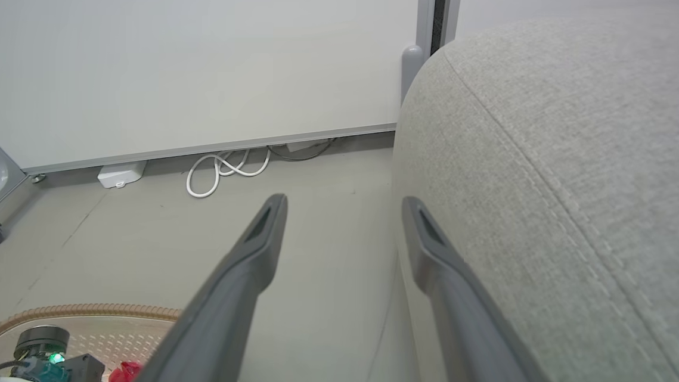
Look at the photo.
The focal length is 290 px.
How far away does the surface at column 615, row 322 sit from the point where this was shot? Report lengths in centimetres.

The camera sees the surface at column 615, row 322 at a depth of 8.4cm.

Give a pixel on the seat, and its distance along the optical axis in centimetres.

column 593, row 156, 11.7cm

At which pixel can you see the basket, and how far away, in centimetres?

column 76, row 311, 30.7cm

